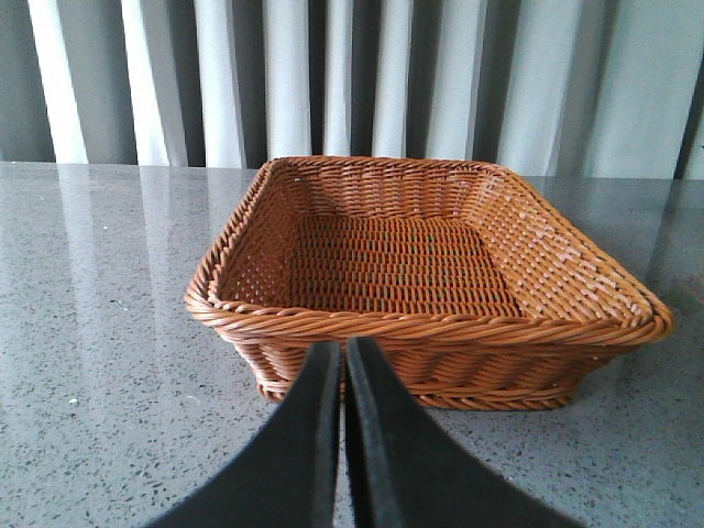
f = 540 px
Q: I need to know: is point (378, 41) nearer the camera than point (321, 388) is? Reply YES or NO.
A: NO
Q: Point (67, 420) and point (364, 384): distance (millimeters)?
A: 251 mm
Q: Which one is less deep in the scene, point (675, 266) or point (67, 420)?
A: Point (67, 420)
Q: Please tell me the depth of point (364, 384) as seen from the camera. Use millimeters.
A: 90 mm
